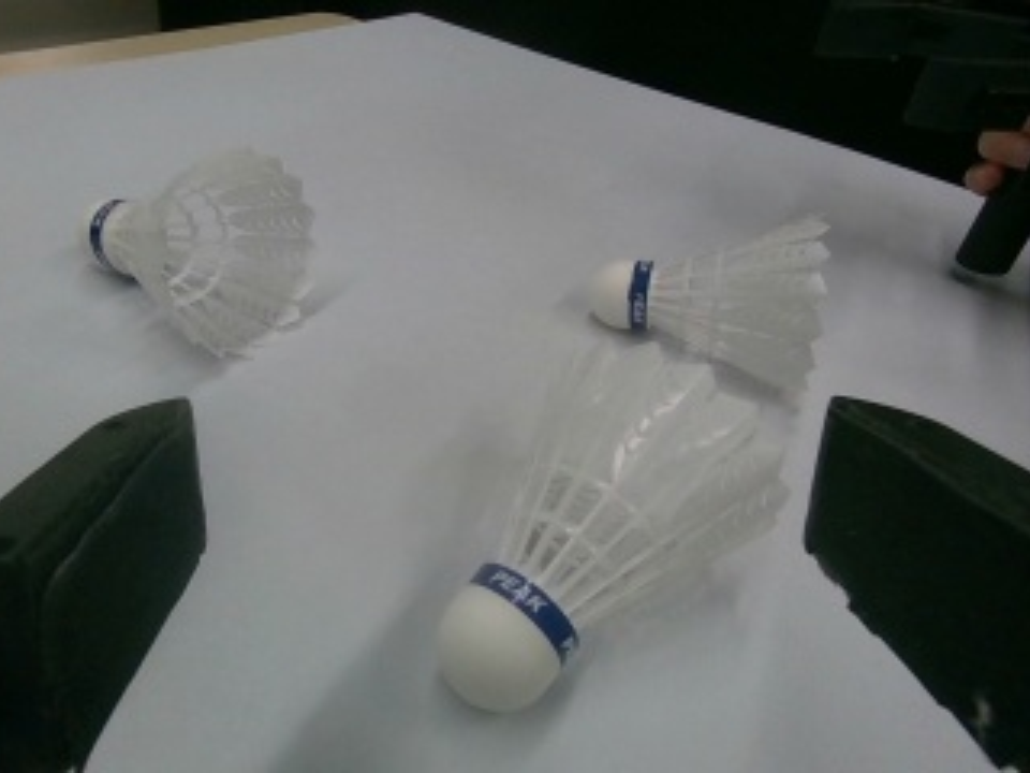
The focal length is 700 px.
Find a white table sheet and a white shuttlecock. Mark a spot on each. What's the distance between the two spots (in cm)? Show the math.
White table sheet: pixel (500, 169), depth ≈ 38.0 cm
White shuttlecock: pixel (651, 491), depth ≈ 15.0 cm
Difference across the image ≈ 14.1 cm
Depth difference = 38.0 - 15.0 = 23.0 cm
Straight-line distance = √(difference across the image² + depth difference²) = √(14.1² + 23.0²) = 27.0 cm
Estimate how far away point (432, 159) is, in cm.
37.7
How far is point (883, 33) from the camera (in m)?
0.324
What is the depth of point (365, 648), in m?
0.156
